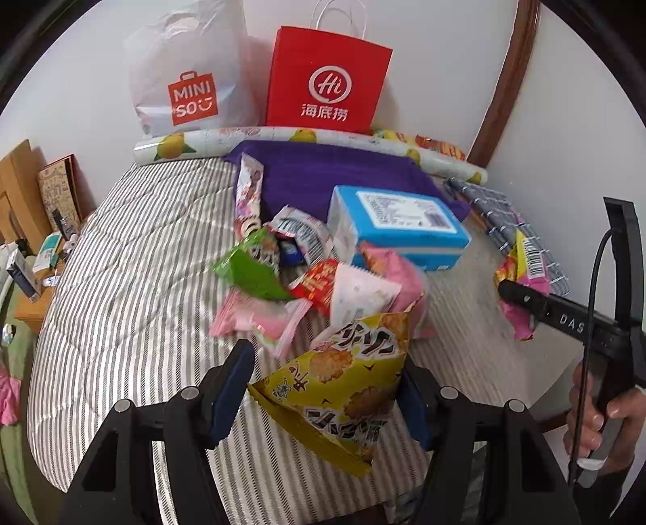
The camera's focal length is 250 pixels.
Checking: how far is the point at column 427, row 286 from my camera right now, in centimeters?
21.0 centimeters
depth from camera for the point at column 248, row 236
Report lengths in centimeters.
22.6 centimeters
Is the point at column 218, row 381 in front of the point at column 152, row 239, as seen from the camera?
Yes
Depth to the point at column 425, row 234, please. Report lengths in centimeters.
24.1 centimeters
